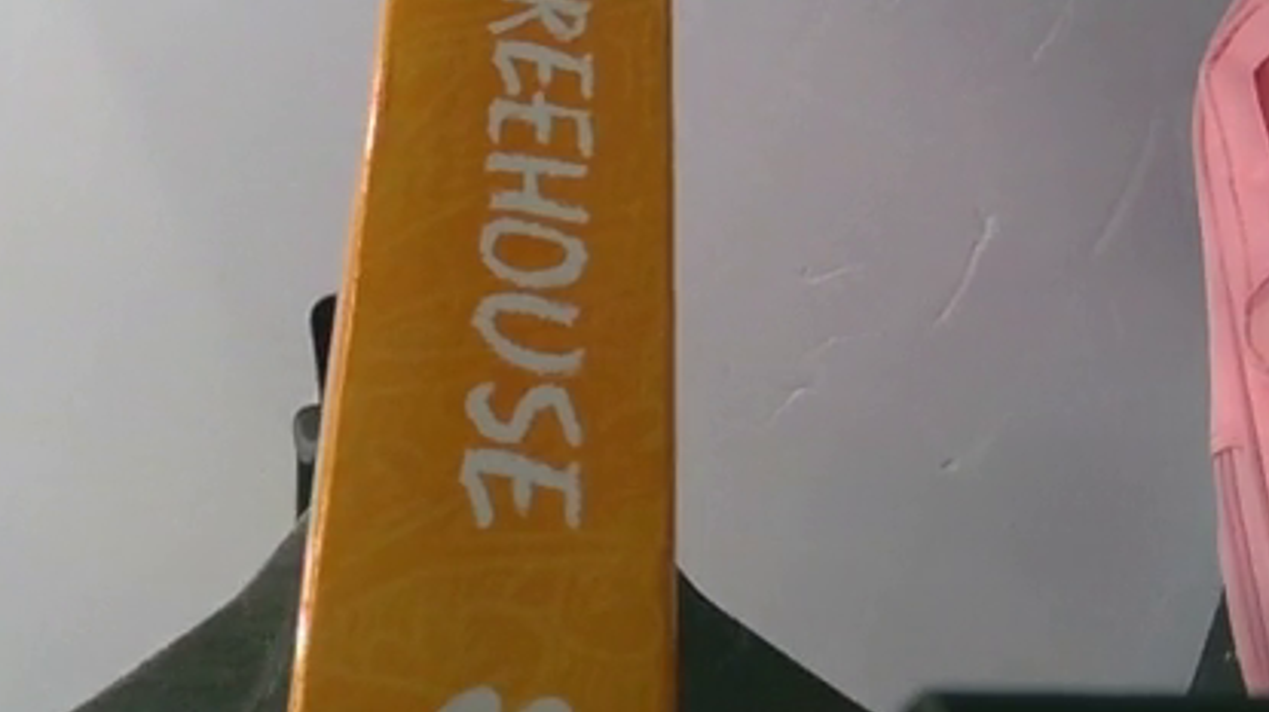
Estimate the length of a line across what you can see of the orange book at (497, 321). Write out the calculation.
Actual span ≈ 2.2 cm
Opposite edges: (341, 320), (672, 324)
Span in the image = √((672 − 341)² + (324 − 320)²) = 331 px
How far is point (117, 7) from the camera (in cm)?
67.9
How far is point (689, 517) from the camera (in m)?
0.675
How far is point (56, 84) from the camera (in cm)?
69.2
